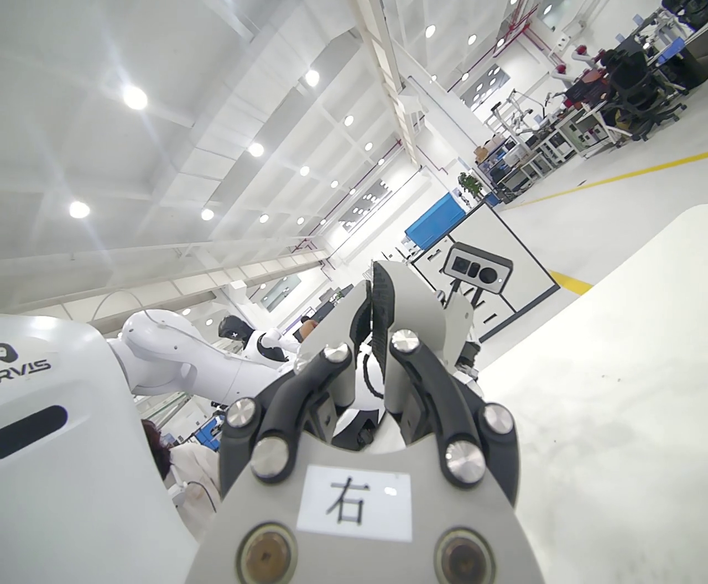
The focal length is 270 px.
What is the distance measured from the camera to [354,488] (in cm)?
5.3

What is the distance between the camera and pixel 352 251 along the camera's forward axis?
249.27 inches

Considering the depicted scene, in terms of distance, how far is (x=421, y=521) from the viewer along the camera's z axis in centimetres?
4.8

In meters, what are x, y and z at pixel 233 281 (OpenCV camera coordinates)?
(-2.702, 0.095, 5.677)

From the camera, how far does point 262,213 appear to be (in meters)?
5.457

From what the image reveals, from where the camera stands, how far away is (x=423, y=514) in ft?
0.160

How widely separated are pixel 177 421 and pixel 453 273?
19.816ft

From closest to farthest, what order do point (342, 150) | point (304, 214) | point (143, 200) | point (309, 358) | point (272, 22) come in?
1. point (309, 358)
2. point (272, 22)
3. point (143, 200)
4. point (342, 150)
5. point (304, 214)

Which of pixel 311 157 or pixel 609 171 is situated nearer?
pixel 609 171

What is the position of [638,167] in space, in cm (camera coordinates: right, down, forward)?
(294.1, -114.4, 255.1)

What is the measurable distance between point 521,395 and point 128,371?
630 millimetres

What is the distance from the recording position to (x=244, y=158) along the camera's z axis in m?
4.158

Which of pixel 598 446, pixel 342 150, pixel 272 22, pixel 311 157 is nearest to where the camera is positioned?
pixel 598 446

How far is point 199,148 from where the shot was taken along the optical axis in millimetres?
3415

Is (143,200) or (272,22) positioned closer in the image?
(272,22)

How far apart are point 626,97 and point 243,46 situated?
4.806m

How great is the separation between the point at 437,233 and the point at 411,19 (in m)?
4.345

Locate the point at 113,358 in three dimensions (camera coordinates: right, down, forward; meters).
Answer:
(-0.318, 0.105, 0.317)

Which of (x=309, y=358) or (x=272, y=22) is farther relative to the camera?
(x=272, y=22)

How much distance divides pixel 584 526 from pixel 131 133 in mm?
4394

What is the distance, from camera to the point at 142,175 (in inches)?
132.18

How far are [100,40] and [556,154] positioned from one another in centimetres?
698.8

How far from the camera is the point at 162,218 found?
3899 mm
